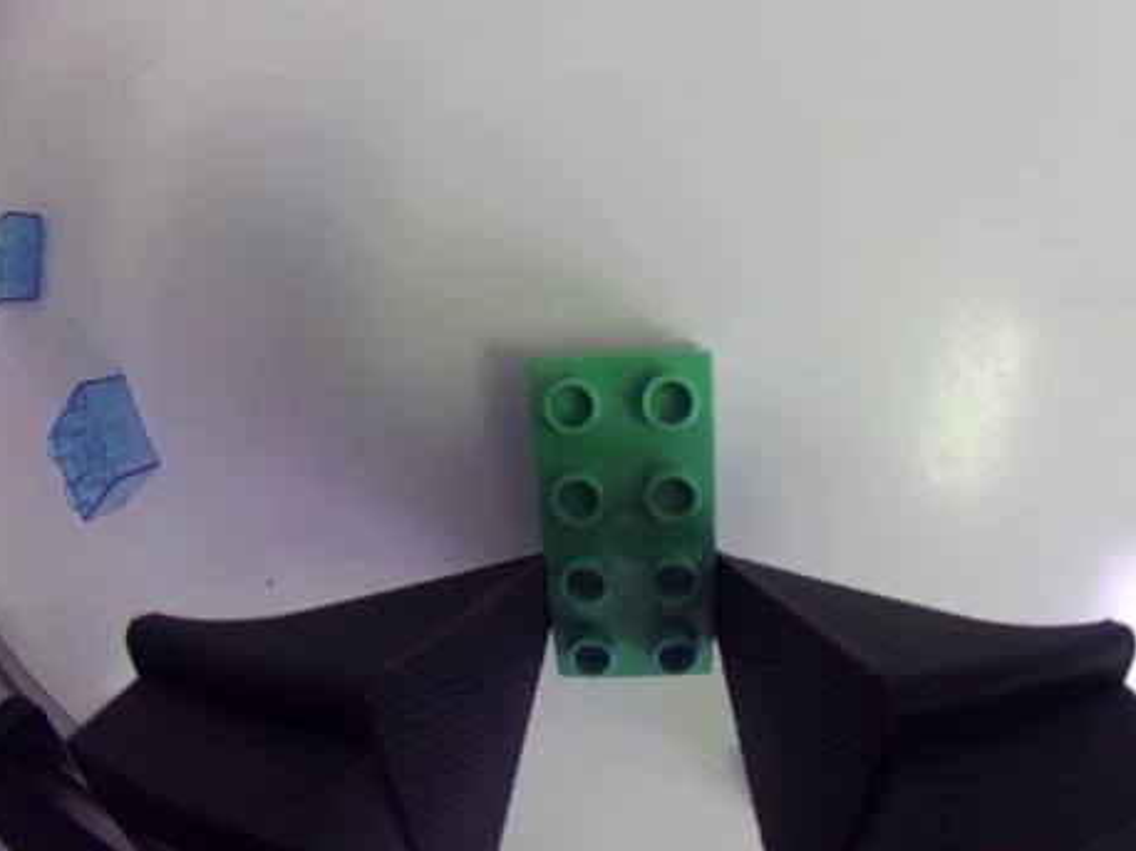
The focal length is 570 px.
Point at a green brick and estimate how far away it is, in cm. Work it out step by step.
Pixel: (621, 405)
Endpoints: (539, 518), (713, 511)
Size in the image = sqrt((713 - 539)**2 + (518 - 511)**2) = 174 px
Physical size ~ 3.1 cm
Depth = focal length * physical size / size in the image = 570 * 3.1 / 174 = 10.2 cm
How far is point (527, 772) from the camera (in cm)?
13.4
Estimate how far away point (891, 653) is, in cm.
4.7
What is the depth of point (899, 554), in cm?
12.0
